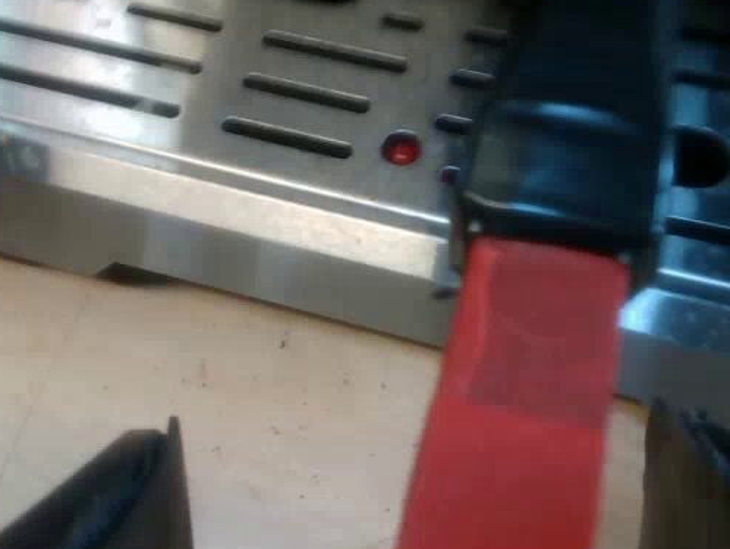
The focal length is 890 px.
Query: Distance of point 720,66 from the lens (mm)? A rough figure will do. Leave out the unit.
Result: 243
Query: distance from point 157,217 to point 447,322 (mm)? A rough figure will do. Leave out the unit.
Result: 81
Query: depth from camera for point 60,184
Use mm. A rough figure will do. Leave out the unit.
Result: 245
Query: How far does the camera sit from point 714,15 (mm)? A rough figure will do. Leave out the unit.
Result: 251
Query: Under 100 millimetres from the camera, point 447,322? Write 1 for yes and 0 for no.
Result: 0
